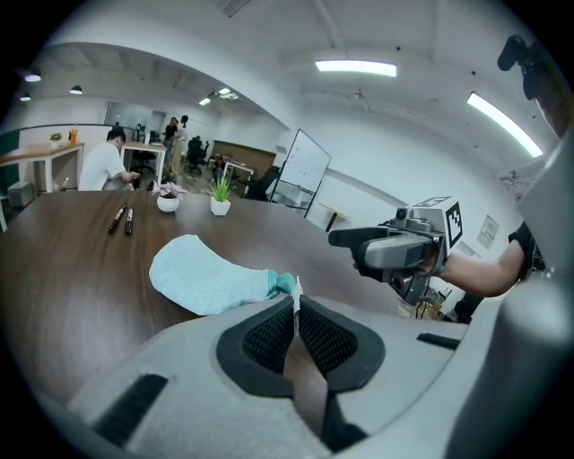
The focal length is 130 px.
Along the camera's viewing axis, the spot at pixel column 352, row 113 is 2.35 m out.
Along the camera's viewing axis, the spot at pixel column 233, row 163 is 3.28 m out.
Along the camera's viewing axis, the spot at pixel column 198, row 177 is 3.35 m out.
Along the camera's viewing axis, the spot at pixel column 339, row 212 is 2.42 m out.
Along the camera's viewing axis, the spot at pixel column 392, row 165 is 2.13 m out.
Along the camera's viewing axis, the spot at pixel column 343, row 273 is 0.41 m out.
